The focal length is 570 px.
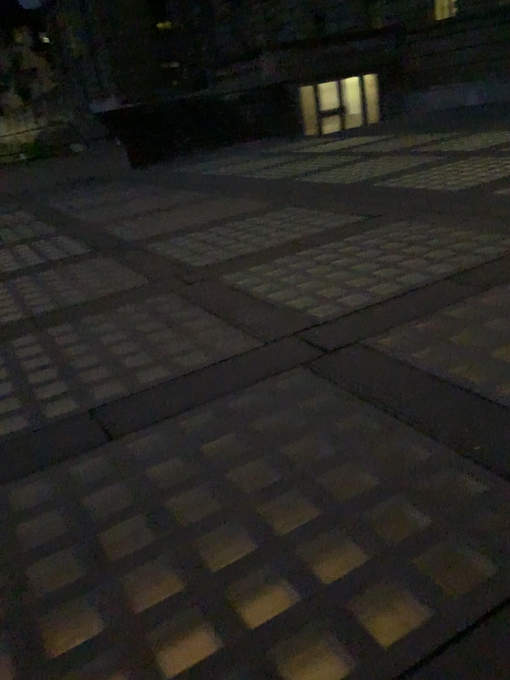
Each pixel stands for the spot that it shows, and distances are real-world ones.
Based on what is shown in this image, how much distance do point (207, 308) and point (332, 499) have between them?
2377 millimetres

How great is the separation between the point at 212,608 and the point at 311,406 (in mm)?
1213

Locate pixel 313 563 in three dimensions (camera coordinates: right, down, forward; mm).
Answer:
(194, 749, 1839)

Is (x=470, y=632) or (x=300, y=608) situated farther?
(x=300, y=608)

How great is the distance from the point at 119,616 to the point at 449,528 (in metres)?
1.10

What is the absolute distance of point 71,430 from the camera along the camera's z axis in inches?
113

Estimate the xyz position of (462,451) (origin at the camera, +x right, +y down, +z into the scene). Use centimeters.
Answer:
(83, 47, 225)

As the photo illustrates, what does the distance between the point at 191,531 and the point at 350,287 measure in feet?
8.57

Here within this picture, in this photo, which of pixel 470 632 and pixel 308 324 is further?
pixel 308 324

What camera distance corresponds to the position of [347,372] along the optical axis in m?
3.04

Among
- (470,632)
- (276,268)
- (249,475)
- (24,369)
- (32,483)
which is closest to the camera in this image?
(470,632)

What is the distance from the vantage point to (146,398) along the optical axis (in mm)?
3080

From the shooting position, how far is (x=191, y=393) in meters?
3.07

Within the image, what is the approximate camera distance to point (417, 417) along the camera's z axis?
2527 mm

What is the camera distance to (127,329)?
13.4 feet

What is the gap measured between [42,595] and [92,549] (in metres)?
0.22

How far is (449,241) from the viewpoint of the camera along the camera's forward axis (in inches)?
191

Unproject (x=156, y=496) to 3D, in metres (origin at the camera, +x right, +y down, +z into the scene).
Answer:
(-0.39, 0.66, 2.27)

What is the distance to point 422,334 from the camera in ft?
10.8

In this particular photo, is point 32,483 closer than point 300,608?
No

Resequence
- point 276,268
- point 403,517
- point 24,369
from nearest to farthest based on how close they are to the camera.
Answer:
point 403,517, point 24,369, point 276,268

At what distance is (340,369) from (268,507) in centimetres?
114

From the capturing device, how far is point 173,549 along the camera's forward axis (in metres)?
2.01
